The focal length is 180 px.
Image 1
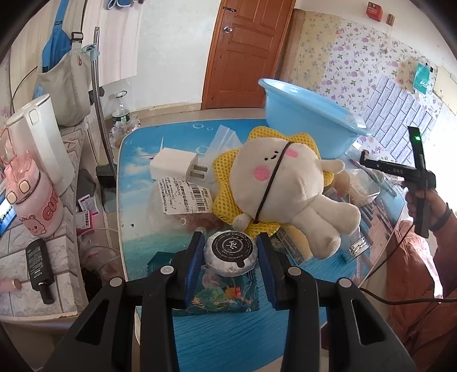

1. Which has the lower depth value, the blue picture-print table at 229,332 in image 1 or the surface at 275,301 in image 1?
the surface at 275,301 in image 1
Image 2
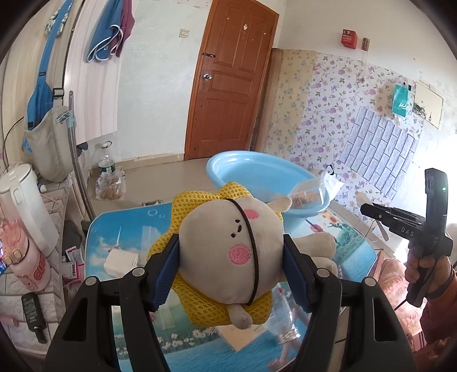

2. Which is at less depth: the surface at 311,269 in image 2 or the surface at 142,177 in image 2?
the surface at 311,269 in image 2
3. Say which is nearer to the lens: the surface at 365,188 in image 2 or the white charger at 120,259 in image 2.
the white charger at 120,259 in image 2
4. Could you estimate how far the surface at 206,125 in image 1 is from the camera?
30.4 cm
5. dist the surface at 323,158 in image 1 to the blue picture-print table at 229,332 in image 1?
31.2 cm
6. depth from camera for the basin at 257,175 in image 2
44.3 cm
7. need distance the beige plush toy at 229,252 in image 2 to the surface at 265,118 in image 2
208.6 cm
